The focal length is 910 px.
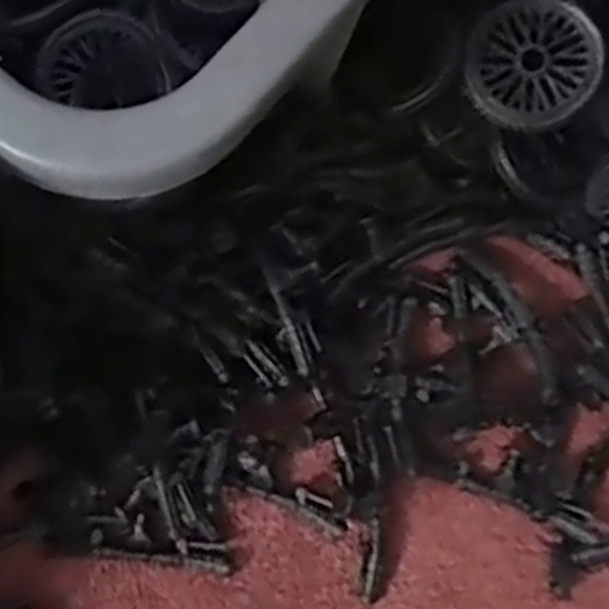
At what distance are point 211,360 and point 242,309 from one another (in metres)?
0.016

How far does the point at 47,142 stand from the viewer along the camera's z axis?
0.556 feet

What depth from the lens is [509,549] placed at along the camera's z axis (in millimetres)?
265

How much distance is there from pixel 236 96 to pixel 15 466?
123mm

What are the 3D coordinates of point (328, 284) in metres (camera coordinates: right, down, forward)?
(0.006, -0.006, 0.254)

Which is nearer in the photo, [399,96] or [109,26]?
[109,26]

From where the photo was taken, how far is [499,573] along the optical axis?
263 mm

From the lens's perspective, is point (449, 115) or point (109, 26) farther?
point (449, 115)

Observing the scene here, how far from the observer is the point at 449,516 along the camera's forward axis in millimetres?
265

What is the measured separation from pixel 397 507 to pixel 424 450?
0.056ft

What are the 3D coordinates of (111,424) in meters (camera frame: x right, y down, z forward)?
(-0.050, 0.031, 0.236)

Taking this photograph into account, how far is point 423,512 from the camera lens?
26.4cm

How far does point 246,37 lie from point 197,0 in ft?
0.277

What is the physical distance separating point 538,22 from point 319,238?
8.9 cm

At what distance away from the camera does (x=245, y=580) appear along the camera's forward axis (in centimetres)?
25.0

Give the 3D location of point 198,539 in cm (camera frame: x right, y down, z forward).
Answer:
(-2.9, 6.2, 24.9)

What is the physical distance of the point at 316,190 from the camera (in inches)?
9.98

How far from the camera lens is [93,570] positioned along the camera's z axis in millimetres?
249

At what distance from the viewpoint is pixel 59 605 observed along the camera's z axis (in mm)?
246
